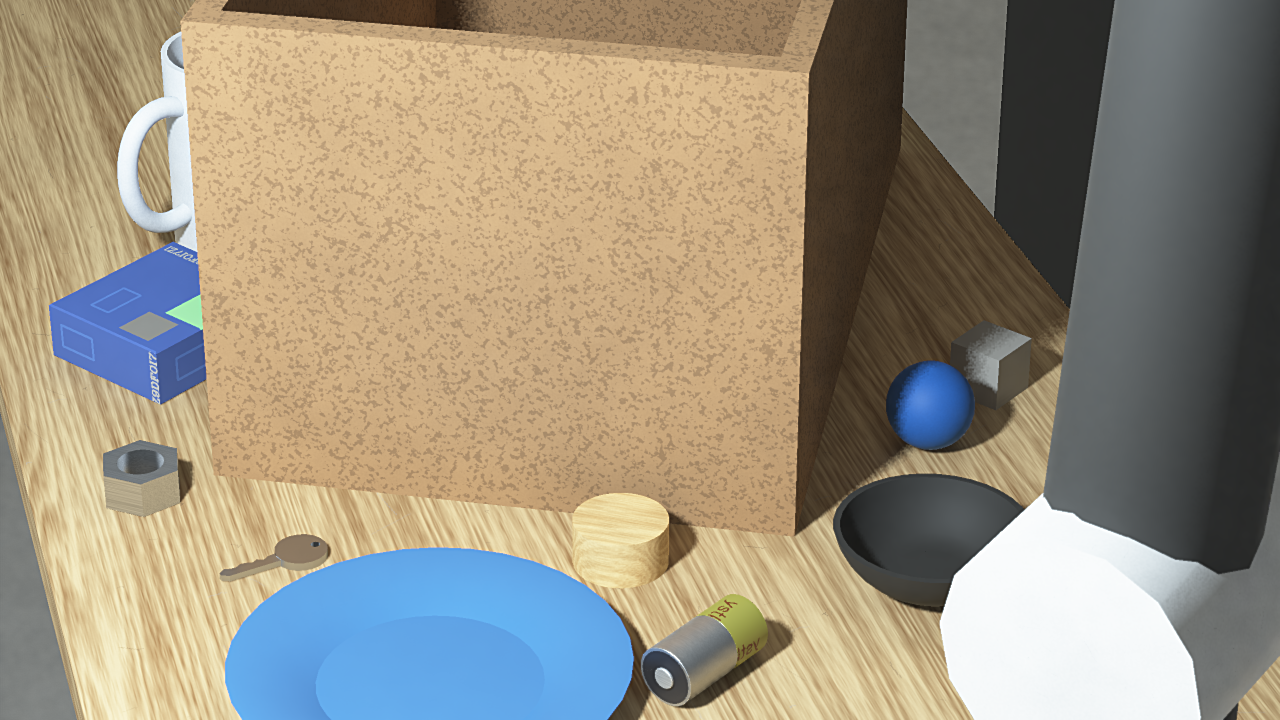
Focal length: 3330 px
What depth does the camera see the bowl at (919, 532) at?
1.4 m
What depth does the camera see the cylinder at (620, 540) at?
1.4 m
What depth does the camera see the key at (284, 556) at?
1.4 m
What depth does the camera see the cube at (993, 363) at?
1.5 m
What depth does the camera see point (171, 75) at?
1.6 m
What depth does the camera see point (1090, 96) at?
2.1 m
